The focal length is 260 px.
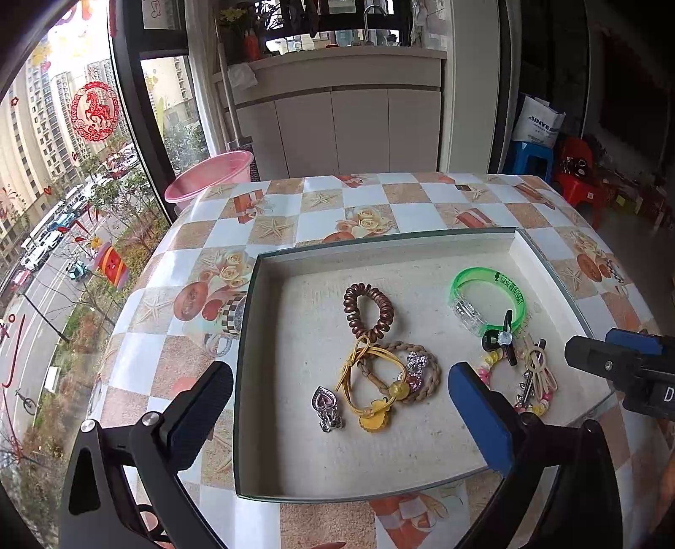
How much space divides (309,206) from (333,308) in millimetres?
192

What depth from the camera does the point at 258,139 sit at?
47.06 inches

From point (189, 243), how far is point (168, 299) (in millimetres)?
102

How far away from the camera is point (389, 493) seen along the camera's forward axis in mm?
107

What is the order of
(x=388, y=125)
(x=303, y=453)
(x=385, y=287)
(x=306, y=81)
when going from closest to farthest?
1. (x=303, y=453)
2. (x=385, y=287)
3. (x=306, y=81)
4. (x=388, y=125)

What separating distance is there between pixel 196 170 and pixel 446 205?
1083 millimetres

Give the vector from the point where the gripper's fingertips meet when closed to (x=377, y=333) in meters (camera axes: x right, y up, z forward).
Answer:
(0.028, 0.001, 0.064)

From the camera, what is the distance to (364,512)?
12.2 centimetres

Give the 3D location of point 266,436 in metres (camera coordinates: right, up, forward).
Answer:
(-0.053, -0.106, 0.160)

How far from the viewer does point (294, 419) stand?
0.170 meters

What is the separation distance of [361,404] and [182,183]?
1.158 metres

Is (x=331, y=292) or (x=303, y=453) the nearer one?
(x=303, y=453)

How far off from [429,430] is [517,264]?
0.216 m

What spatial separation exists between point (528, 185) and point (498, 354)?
1.369ft

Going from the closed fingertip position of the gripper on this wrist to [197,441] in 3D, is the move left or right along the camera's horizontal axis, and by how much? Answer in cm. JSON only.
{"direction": "left", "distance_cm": 5.0}

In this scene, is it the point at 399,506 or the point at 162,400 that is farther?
the point at 162,400

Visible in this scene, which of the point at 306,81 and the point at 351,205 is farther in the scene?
the point at 306,81

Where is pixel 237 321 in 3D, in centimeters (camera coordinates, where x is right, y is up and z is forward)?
(-9.8, -3.1, 23.3)

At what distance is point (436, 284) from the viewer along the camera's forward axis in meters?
0.242

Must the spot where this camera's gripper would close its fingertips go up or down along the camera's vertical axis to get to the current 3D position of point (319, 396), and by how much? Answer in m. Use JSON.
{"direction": "down", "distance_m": 0.042}

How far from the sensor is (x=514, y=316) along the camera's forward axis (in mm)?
206

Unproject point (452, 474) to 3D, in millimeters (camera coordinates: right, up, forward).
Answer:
(76, -125, 131)

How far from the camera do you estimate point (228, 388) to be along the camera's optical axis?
0.331 ft

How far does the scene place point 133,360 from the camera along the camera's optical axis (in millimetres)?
194

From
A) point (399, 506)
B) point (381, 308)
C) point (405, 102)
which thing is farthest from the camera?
point (405, 102)

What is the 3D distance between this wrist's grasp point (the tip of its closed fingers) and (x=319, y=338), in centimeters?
8.7

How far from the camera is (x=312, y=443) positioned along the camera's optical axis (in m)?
0.158
